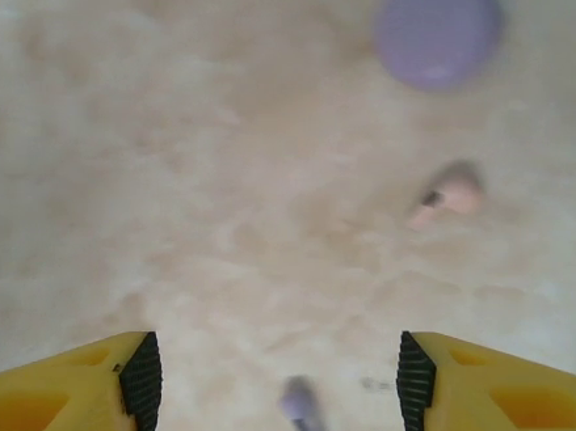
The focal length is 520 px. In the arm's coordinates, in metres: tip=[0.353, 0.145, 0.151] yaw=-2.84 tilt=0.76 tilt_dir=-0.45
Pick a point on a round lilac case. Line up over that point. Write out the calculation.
Round lilac case: pixel (437, 26)
Where the gripper would land: (475, 260)
Gap right in the picture ≈ -0.007 m
Gap up in the picture ≈ 0.091 m
Picture right, in the arm's axes = (cos(yaw), sin(yaw)) = (cos(-2.84), sin(-2.84)) = (-0.955, -0.297)
Picture up, in the arm's axes = (-sin(yaw), cos(yaw)) = (0.297, -0.955)
Move = gap right × picture right + gap up × picture up = -0.007 × (-0.955, -0.297) + 0.091 × (0.297, -0.955) = (0.034, -0.085) m
Goal = tip + move = (0.353, 0.145) + (0.034, -0.085) = (0.387, 0.060) m
Distance to move = √(0.034² + (-0.085)²) = 0.092 m
Lined up to begin with (within 0.02 m)? 0.092 ≥ 0.02, so no
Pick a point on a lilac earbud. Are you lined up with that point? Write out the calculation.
Lilac earbud: pixel (303, 415)
Where the gripper would land: (475, 260)
Gap right in the picture ≈ -0.078 m
Gap up in the picture ≈ -0.078 m
Picture right, in the arm's axes = (cos(yaw), sin(yaw)) = (cos(-2.84), sin(-2.84)) = (-0.955, -0.297)
Picture up, in the arm's axes = (-sin(yaw), cos(yaw)) = (0.297, -0.955)
Move = gap right × picture right + gap up × picture up = -0.078 × (-0.955, -0.297) + (-0.078) × (0.297, -0.955) = (0.051, 0.098) m
Goal = tip + move = (0.353, 0.145) + (0.051, 0.098) = (0.404, 0.243) m
Distance to move = √(0.051² + 0.098²) = 0.110 m
Lined up (within 0.02 m)? 0.110 ≥ 0.02, so no
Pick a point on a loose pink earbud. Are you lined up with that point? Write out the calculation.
Loose pink earbud: pixel (448, 194)
Where the gripper would land: (475, 260)
Gap right in the picture ≈ -0.010 m
Gap up in the picture ≈ 0.027 m
Picture right, in the arm's axes = (cos(yaw), sin(yaw)) = (cos(-2.84), sin(-2.84)) = (-0.955, -0.297)
Picture up, in the arm's axes = (-sin(yaw), cos(yaw)) = (0.297, -0.955)
Move = gap right × picture right + gap up × picture up = -0.010 × (-0.955, -0.297) + 0.027 × (0.297, -0.955) = (0.018, -0.023) m
Goal = tip + move = (0.353, 0.145) + (0.018, -0.023) = (0.371, 0.122) m
Distance to move = √(0.018² + (-0.023)²) = 0.029 m
Lined up (within 0.02 m)? 0.029 ≥ 0.02, so no
